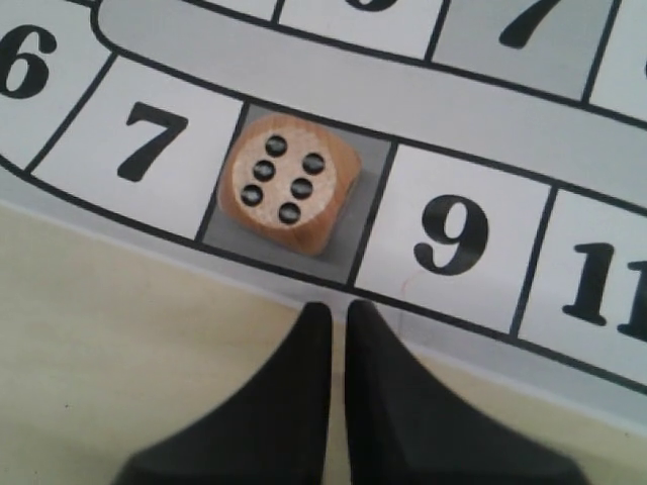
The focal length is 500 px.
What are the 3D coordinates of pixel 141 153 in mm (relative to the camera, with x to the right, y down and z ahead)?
(-54, -21, 149)

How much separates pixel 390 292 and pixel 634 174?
0.075 m

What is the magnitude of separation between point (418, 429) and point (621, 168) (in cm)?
11.3

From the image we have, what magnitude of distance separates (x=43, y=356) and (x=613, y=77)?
181mm

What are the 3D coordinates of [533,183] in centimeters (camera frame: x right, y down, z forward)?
(5.9, -1.1, 14.1)

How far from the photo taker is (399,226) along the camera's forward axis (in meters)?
0.142

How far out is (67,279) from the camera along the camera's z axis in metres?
0.147

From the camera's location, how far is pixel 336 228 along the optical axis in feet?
0.470

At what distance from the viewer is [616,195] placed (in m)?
0.140

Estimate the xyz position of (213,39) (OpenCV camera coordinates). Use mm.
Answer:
(-33, -55, 151)

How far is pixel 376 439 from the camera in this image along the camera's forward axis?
0.064 metres

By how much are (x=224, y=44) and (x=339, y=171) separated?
0.207 feet

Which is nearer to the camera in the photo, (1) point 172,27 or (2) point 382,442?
(2) point 382,442

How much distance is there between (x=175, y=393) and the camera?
142 millimetres

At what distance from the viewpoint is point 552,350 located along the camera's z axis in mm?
137

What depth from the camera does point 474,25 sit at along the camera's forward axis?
146 millimetres

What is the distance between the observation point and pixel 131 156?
14.9 centimetres

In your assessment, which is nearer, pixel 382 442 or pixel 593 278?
pixel 382 442

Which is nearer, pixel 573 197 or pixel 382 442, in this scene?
pixel 382 442

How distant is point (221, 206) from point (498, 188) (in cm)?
7.7

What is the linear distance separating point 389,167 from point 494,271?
1.63 inches
